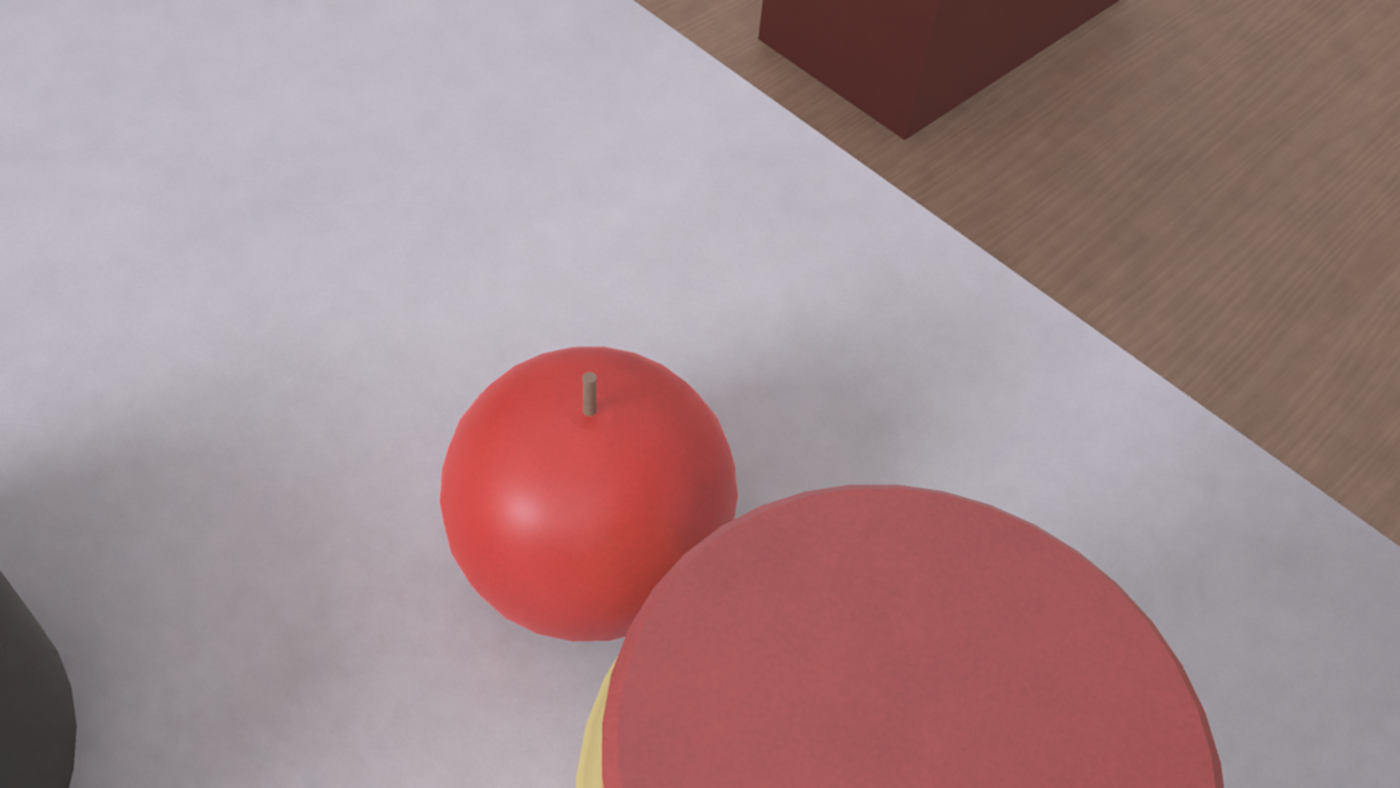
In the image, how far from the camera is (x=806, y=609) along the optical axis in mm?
171

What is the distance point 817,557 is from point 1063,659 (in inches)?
1.38

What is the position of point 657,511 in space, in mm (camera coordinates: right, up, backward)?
(-8, -22, -236)

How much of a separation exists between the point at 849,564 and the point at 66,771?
0.165 m

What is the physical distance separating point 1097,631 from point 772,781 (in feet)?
0.163

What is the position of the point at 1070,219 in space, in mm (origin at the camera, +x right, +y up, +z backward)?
(443, 209, -1532)

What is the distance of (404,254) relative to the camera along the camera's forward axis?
1.105 feet

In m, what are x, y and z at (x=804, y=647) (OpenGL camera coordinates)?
(0.014, -0.033, -0.168)

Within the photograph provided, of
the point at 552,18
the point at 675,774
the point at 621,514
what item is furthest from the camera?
the point at 552,18

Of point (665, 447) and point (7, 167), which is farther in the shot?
point (7, 167)

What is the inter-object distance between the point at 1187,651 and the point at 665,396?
130 mm

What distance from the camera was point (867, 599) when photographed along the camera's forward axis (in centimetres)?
17.3

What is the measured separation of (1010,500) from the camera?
11.86 inches

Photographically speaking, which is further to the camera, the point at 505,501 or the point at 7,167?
the point at 7,167

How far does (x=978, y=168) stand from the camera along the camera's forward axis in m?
1.577

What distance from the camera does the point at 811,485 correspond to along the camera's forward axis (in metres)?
0.300

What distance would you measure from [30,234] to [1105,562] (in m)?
0.281

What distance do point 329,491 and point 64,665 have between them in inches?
2.50

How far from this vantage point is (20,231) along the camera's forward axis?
13.11 inches

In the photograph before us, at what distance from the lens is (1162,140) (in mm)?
1633

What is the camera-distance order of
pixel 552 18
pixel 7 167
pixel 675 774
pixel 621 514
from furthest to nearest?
pixel 552 18 → pixel 7 167 → pixel 621 514 → pixel 675 774

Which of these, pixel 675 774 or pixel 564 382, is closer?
pixel 675 774

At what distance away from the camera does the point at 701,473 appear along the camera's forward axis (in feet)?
0.799
